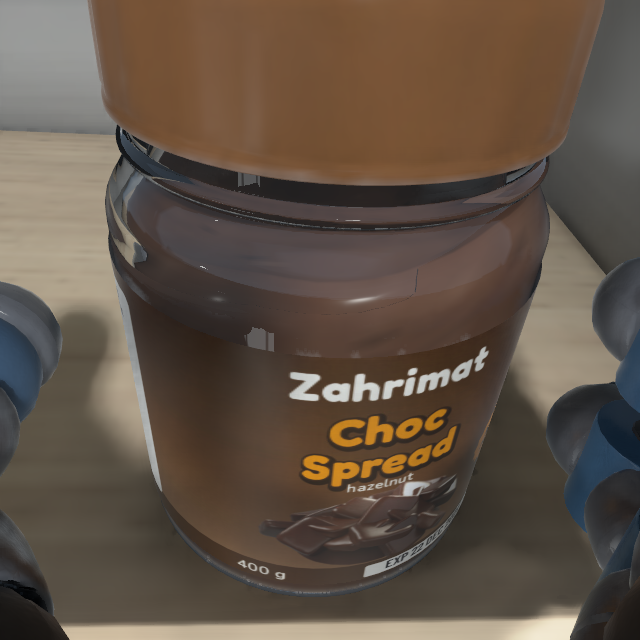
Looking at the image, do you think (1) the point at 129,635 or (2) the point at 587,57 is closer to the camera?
(2) the point at 587,57

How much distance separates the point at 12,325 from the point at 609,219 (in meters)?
0.224

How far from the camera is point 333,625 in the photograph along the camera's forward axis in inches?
4.63

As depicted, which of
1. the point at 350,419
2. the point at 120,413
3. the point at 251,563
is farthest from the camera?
the point at 120,413

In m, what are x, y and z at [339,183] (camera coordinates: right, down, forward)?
(0.002, -0.015, 0.064)

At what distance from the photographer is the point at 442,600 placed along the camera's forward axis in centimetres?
12.2

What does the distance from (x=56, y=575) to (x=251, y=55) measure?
0.377ft

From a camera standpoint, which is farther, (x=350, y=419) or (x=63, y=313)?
(x=63, y=313)

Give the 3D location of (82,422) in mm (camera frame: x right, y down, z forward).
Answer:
(-65, 28, 155)

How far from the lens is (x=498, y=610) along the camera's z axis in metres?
0.121

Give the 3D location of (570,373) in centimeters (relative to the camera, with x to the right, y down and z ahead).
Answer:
(8.1, 1.7, 18.3)

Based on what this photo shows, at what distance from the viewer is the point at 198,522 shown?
0.364 ft

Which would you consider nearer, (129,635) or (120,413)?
(129,635)

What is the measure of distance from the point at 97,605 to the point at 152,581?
0.037 ft

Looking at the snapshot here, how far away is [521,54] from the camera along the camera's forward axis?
60 millimetres

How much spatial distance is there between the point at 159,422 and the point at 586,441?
8.2cm

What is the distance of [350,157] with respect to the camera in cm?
6.2

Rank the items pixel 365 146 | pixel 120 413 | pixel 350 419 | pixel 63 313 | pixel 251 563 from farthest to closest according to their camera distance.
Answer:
pixel 63 313
pixel 120 413
pixel 251 563
pixel 350 419
pixel 365 146

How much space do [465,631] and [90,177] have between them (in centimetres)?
25.6

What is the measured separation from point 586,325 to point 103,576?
174 millimetres

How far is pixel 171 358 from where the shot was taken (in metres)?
0.086

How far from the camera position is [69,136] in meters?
0.324

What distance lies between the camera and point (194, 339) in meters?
0.080
